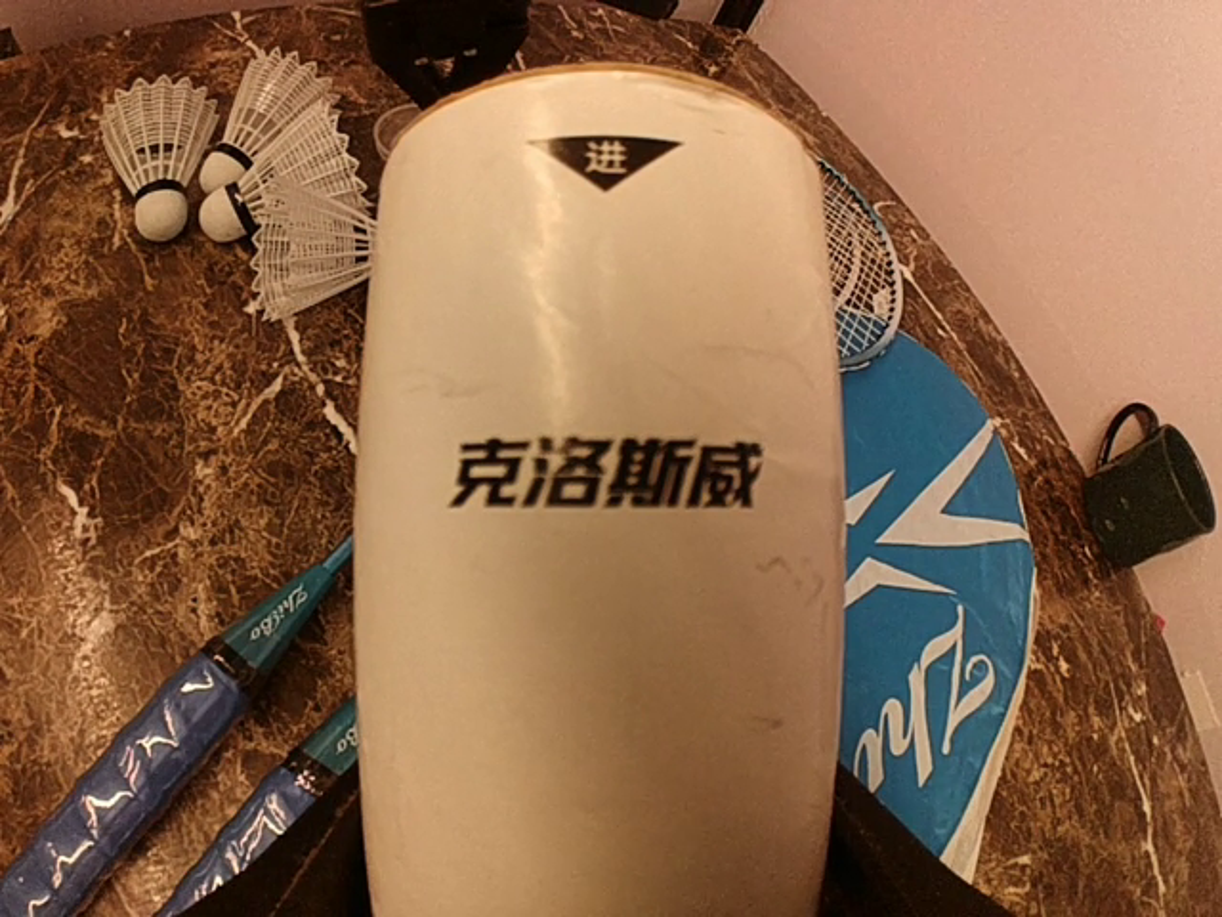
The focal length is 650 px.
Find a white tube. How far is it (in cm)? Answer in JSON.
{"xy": [600, 682], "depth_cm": 5.3}
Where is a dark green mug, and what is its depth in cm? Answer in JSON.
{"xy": [1148, 495], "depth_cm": 34.7}
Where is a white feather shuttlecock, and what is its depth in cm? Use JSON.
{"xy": [159, 125], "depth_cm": 23.5}
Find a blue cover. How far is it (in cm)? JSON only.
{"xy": [155, 755], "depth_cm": 15.2}
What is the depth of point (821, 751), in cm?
6.2
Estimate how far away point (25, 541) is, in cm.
18.0
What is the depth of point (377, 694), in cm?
6.1
